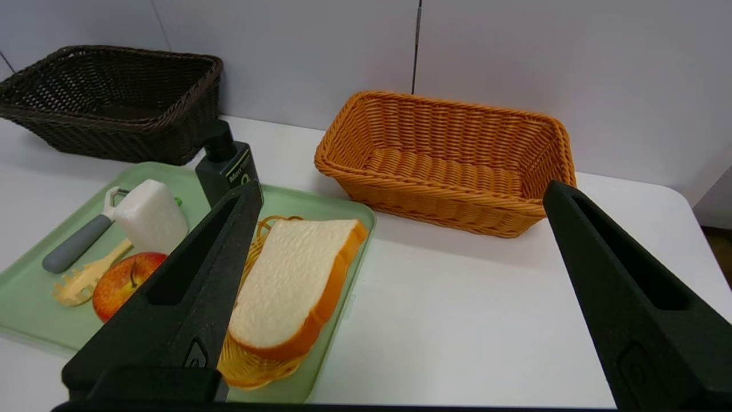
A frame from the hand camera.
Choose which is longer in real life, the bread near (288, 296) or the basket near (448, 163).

The basket.

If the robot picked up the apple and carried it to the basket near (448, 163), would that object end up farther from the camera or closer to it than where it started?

Farther.

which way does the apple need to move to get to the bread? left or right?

Right.

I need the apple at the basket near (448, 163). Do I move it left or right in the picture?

Right.

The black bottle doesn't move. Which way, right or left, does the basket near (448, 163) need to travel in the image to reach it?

Left.

